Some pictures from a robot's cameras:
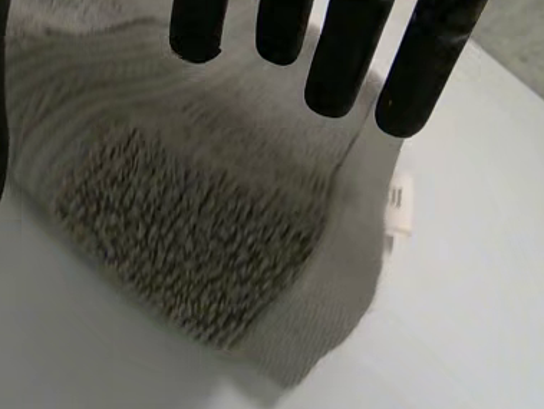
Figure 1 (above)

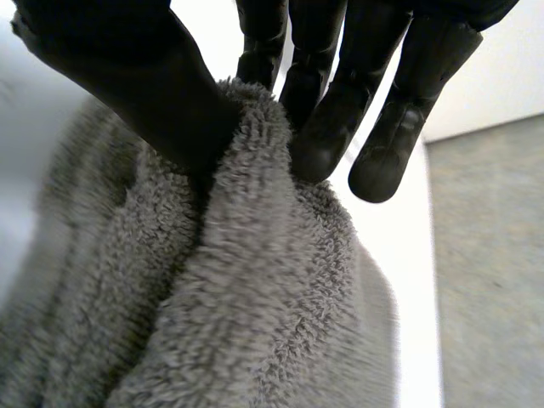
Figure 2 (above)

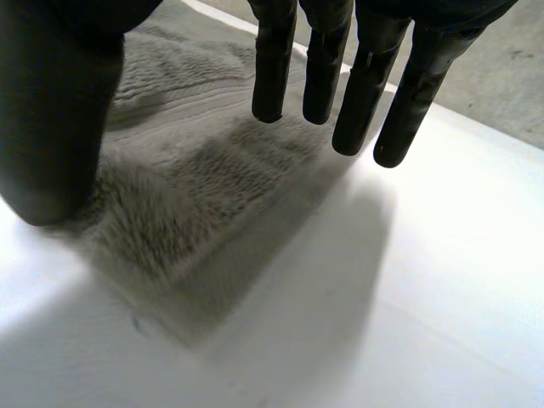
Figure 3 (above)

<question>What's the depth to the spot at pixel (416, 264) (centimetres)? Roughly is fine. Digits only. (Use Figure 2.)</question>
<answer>56</answer>
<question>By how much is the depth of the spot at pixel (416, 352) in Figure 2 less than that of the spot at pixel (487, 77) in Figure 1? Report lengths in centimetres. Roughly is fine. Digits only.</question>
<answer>9</answer>
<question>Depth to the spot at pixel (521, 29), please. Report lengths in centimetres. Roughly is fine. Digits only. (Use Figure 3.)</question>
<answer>48</answer>
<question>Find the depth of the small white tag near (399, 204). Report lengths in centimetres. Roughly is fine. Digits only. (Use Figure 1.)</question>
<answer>27</answer>
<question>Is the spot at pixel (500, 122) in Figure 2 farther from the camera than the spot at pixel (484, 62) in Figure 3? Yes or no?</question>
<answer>yes</answer>
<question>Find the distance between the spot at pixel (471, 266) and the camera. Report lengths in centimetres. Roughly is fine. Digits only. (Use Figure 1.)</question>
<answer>27</answer>
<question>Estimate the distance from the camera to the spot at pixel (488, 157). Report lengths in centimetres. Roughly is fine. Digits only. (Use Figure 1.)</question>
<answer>39</answer>
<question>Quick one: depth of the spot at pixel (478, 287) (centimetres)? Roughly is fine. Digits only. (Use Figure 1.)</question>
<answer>27</answer>
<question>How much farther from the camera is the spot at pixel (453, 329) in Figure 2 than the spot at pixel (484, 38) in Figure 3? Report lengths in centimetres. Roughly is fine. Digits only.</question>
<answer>8</answer>
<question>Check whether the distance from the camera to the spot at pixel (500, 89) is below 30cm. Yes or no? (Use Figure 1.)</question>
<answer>no</answer>
